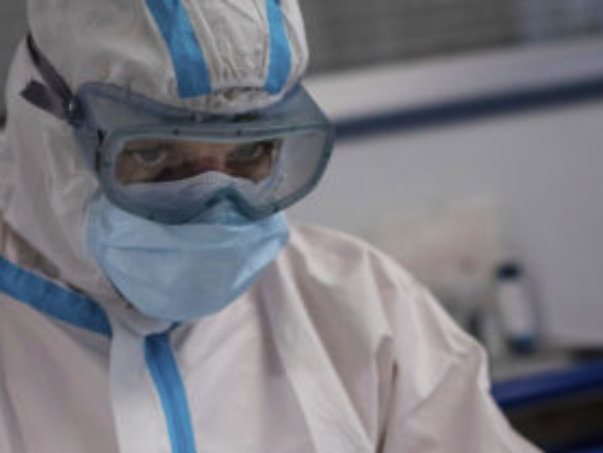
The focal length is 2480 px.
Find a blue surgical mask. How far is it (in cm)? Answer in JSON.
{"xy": [183, 256], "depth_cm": 188.3}
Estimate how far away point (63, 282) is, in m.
1.95
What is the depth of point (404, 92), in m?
3.26
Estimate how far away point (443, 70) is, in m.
3.28
